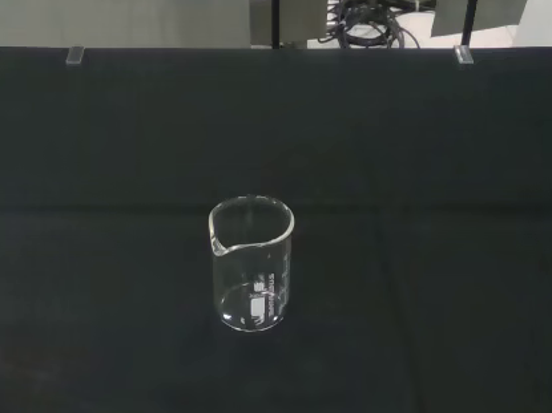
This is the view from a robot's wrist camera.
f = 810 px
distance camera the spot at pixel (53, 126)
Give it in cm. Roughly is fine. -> approximately 91 cm
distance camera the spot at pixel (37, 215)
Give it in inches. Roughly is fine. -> approximately 31 in
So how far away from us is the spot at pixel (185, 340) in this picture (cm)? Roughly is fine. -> approximately 67 cm
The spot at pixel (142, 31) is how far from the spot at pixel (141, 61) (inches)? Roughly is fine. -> approximately 24 in
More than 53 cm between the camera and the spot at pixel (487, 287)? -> yes
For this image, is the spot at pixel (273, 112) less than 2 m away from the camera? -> yes
